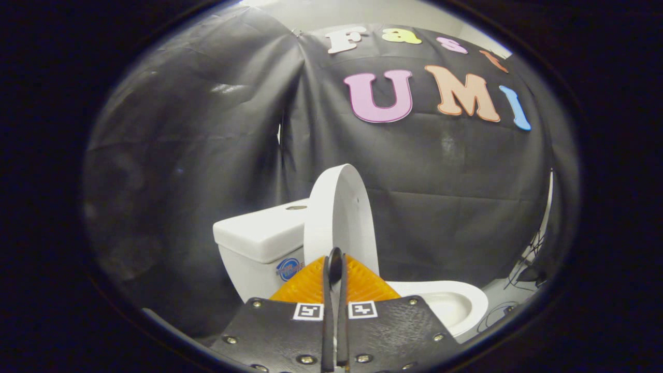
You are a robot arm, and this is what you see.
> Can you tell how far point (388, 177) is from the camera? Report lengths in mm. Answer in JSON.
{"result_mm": 349}
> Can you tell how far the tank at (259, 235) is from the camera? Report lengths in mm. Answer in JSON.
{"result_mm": 100}
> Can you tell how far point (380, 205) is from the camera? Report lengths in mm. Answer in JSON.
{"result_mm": 357}
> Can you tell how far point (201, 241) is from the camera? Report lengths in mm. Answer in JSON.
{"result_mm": 220}
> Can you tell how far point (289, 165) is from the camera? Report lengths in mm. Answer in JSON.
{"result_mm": 377}
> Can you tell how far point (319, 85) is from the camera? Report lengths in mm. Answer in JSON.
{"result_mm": 393}
